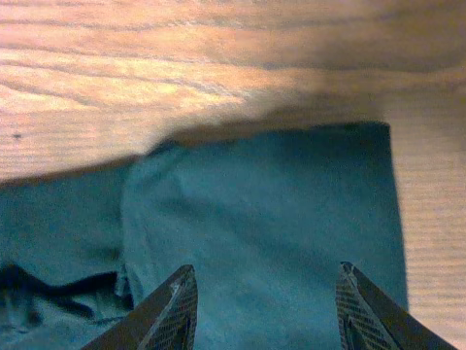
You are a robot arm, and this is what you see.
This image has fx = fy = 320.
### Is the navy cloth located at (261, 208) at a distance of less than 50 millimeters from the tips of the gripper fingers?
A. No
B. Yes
A

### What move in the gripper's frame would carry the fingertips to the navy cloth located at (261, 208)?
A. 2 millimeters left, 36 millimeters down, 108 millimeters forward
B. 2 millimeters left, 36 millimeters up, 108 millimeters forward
A

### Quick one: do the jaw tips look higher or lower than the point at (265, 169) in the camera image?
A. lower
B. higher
A

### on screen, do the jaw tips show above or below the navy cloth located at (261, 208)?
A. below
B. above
A

